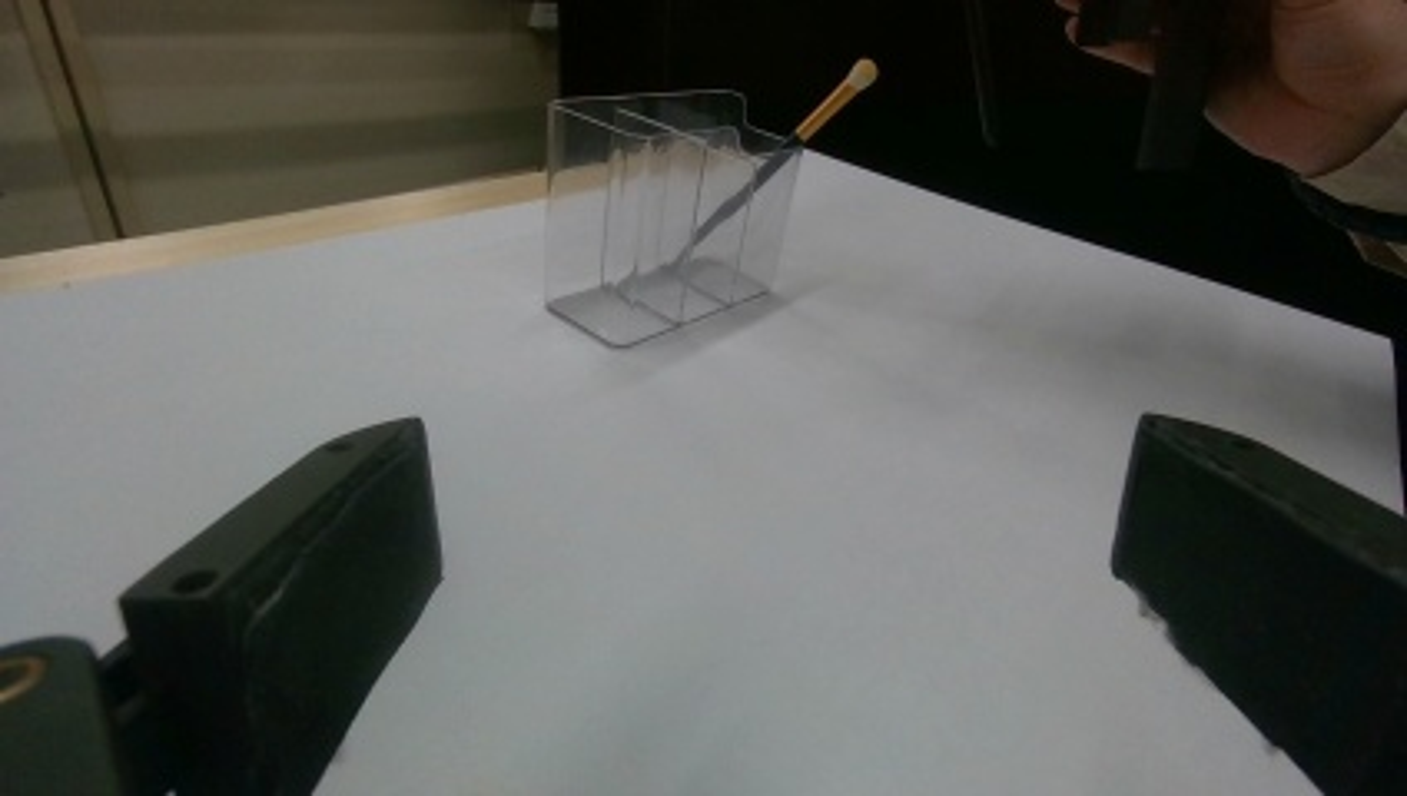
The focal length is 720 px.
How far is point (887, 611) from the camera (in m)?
0.232
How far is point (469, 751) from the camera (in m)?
0.174
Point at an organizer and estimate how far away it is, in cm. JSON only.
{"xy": [671, 180], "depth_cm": 31.5}
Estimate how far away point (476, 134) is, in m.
1.732
